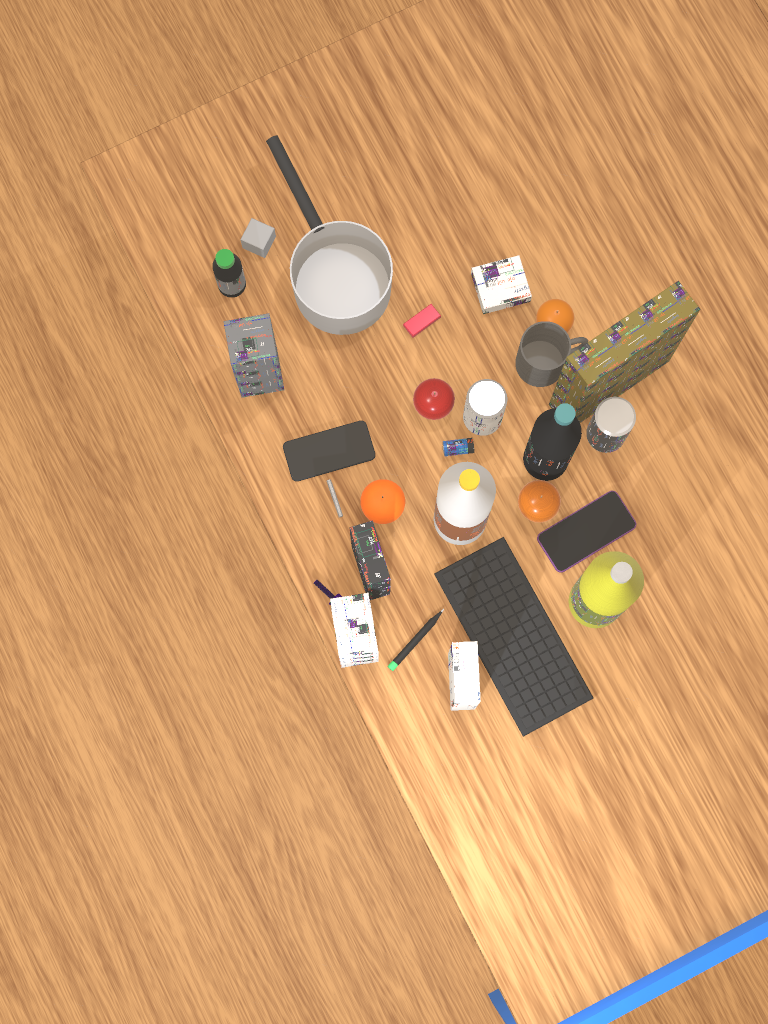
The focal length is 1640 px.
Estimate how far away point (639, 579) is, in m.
2.44
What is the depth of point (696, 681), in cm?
266.6
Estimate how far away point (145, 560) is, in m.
3.53
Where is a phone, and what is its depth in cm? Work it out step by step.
Location: (329, 450)
Edge pixels: (287, 462), (370, 438)
Apparent size = sqrt((370 - 287)^2 + (462 - 438)^2) = 86 px
True size ≈ 14.5 cm
Distance from the camera = focal length * true size / apparent size = 1640 * 14.5 / 86 = 276.5 cm
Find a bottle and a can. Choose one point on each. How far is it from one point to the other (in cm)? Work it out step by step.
Bottle: pixel (464, 502), depth ≈ 245.3 cm
Can: pixel (611, 424), depth ≈ 262.4 cm
Offset in the image plane ≈ 27.4 cm
Depth offset = 262.4 - 245.3 = 17.1 cm
Distance = sqrt(offset in the image plane^2 + depth offset^2) = sqrt(27.4^2 + 17.1^2) = 32.3 cm
